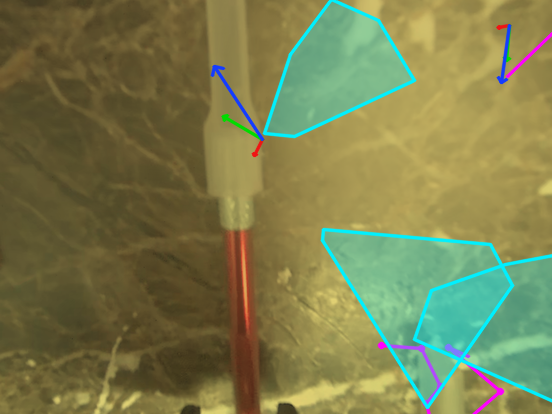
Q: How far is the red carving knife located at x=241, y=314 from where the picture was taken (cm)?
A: 9
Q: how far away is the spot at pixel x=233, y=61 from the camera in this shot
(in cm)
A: 7
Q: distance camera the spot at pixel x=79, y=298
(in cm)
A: 8
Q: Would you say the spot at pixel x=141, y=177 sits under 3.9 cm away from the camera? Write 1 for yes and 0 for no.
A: 0
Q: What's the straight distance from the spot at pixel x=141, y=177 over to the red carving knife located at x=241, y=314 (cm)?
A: 4
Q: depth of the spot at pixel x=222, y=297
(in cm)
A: 9
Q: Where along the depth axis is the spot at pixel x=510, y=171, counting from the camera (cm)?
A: 9
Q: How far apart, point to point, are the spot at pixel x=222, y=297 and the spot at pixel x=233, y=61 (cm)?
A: 6
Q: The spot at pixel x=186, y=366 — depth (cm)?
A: 10
